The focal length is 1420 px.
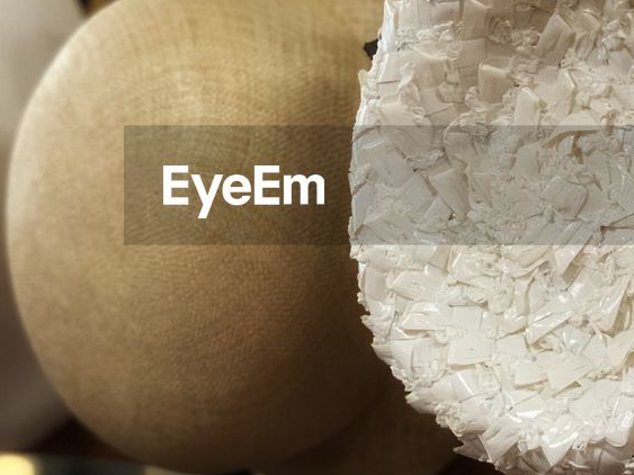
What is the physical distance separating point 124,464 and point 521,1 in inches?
19.1

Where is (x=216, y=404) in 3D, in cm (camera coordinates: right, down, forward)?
(-4, 7, 63)

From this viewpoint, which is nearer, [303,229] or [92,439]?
[303,229]

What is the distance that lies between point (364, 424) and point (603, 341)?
0.24m

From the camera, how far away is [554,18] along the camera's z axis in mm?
507

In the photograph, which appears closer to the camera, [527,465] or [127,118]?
[527,465]

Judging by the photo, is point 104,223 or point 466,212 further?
point 104,223

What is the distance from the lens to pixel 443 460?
2.30 ft

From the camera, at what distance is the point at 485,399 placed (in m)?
0.49

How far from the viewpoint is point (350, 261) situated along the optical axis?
0.64 metres

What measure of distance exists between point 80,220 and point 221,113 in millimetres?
82

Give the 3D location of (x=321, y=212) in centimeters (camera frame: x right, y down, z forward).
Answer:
(0, -1, 63)

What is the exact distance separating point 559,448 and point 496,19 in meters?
0.16

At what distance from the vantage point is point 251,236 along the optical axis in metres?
0.62

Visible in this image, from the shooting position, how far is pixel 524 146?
1.70 feet

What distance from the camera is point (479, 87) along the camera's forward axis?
523 millimetres

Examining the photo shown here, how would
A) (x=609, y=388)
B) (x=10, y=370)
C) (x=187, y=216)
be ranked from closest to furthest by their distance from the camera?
(x=609, y=388), (x=187, y=216), (x=10, y=370)

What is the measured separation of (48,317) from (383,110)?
218mm

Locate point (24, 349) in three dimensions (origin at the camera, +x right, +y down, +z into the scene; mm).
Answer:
(-170, 65, 830)

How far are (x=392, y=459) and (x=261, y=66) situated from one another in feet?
0.68

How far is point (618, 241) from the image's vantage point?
491mm

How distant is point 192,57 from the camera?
630 millimetres

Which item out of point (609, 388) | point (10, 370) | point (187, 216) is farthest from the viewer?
point (10, 370)
